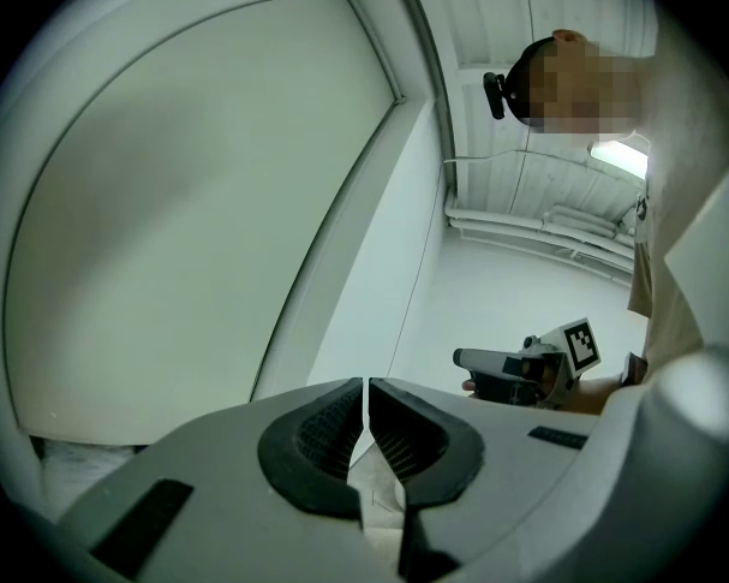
[INFO] lens-to-surface at (320, 124) distance: 51.1 cm.
[INFO] measured depth of the surface at (207, 331): 38.6 cm.
[INFO] the surface at (436, 126) vs the surface at (246, 177) depth delta: 65.9 cm.
